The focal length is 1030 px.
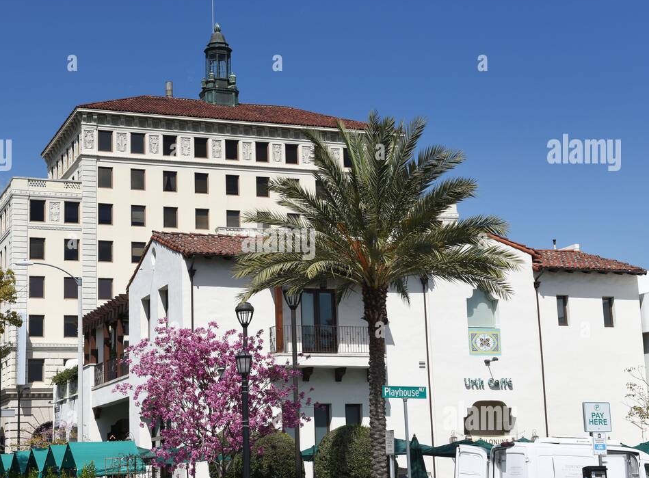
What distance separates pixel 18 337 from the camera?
6858 centimetres

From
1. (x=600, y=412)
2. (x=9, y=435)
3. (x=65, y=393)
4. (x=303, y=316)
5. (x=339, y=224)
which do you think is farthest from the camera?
(x=9, y=435)

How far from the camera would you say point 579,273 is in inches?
1589

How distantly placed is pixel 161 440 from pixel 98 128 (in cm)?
4247

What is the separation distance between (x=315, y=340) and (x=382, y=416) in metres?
9.55

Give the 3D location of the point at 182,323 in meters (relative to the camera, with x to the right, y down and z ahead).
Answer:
(-4.86, 2.91, 35.05)

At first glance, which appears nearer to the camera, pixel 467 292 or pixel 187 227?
pixel 467 292

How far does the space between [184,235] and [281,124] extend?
40.5 meters

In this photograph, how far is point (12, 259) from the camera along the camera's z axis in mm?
71082

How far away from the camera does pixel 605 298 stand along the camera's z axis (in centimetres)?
4073

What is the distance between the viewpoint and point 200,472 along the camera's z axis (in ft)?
114

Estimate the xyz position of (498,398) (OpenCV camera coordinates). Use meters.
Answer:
(6.41, 5.89, 38.06)

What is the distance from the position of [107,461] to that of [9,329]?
4413 cm

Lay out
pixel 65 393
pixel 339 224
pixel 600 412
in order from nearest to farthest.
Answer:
pixel 600 412 → pixel 339 224 → pixel 65 393

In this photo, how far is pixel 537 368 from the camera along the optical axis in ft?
127

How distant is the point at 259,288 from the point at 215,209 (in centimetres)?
4743

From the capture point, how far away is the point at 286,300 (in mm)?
35737

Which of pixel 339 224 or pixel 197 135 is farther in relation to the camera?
pixel 197 135

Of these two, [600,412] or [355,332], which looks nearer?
[600,412]

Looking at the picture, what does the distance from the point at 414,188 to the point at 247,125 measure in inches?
2007

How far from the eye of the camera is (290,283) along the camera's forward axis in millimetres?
29398

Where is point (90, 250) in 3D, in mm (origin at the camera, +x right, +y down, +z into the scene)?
(-16688, 818, 72649)

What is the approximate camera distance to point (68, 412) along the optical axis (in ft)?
167
